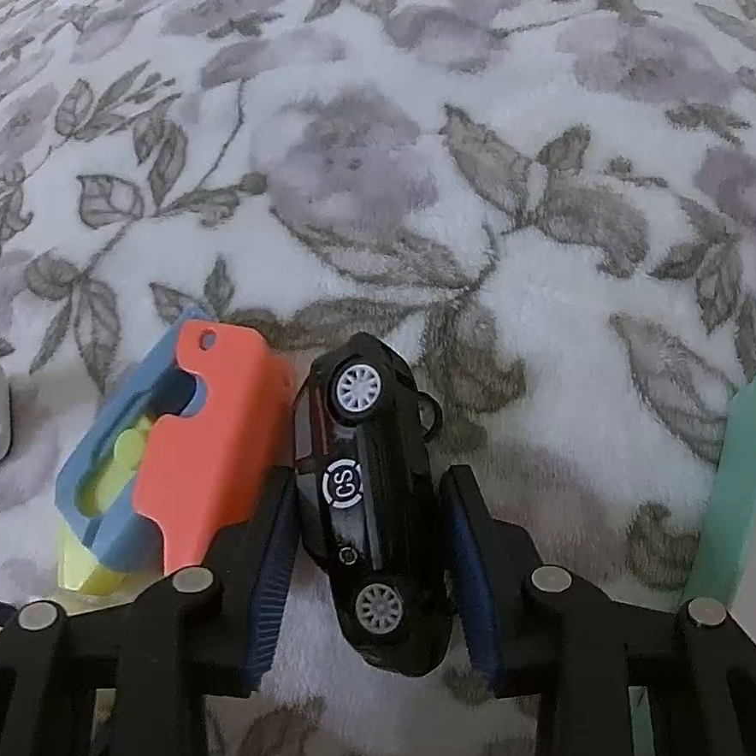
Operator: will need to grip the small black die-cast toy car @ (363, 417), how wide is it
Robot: 29 millimetres.
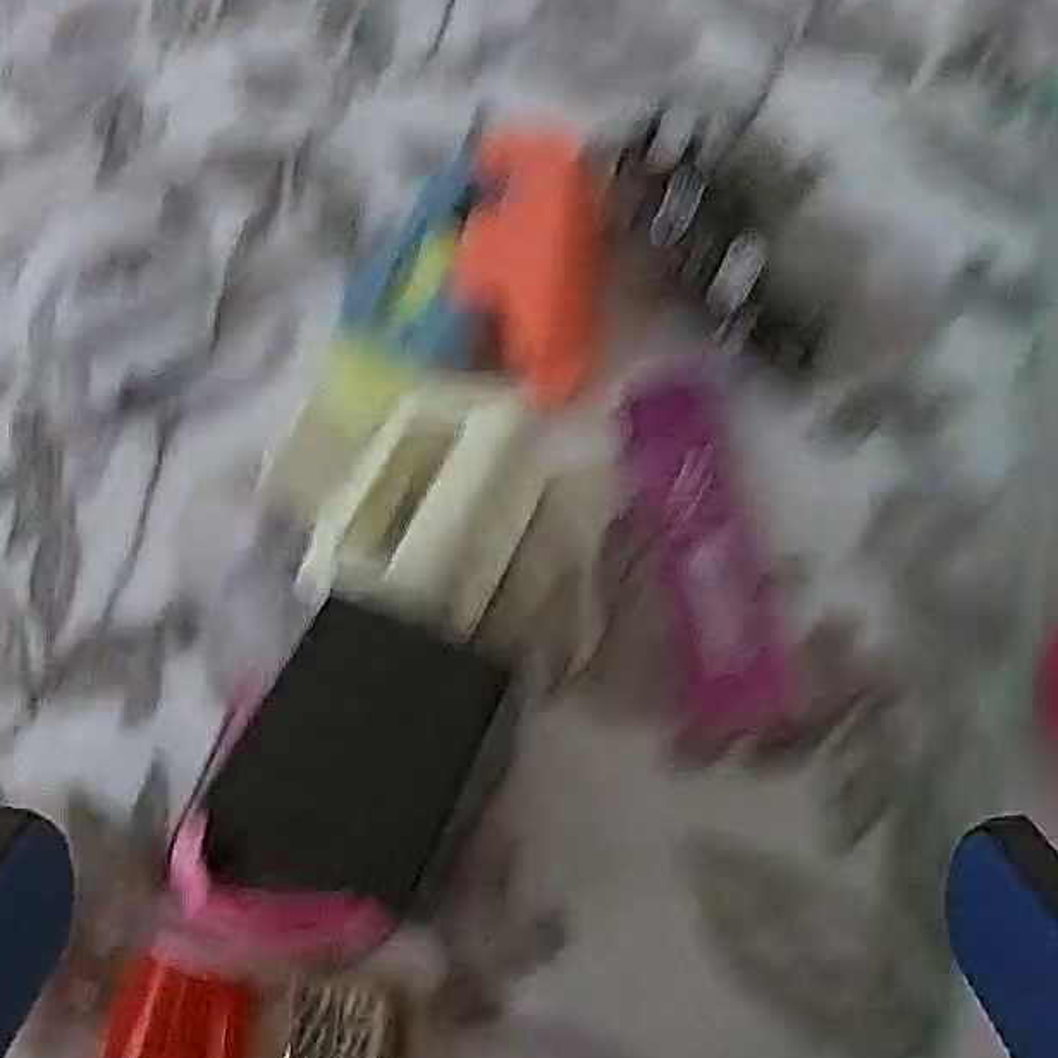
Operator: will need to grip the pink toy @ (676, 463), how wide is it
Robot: 22 millimetres.
